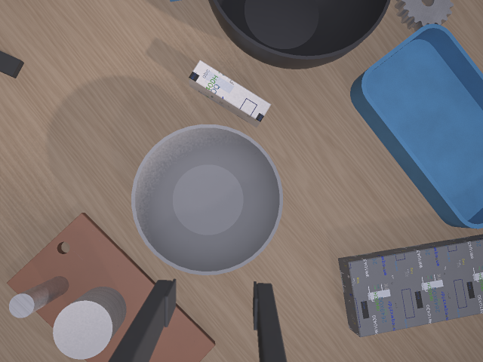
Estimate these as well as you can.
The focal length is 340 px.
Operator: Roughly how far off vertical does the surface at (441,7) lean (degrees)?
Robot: 90
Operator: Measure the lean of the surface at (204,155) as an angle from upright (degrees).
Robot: 46
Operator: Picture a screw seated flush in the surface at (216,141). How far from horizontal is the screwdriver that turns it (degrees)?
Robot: 30
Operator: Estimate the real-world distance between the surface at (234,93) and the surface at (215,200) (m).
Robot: 0.102
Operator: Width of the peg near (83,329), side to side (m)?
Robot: 0.043
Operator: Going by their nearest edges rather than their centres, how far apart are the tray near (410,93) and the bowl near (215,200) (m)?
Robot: 0.118
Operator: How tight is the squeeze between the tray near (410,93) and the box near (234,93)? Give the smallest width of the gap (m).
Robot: 0.091
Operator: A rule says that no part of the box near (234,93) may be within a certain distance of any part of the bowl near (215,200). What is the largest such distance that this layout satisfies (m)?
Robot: 0.028
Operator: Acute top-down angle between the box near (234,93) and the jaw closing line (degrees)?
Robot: 29
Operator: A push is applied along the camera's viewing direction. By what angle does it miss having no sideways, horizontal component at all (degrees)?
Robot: 8
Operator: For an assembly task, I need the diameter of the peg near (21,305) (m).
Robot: 0.017
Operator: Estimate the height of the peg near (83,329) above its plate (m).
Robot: 0.047
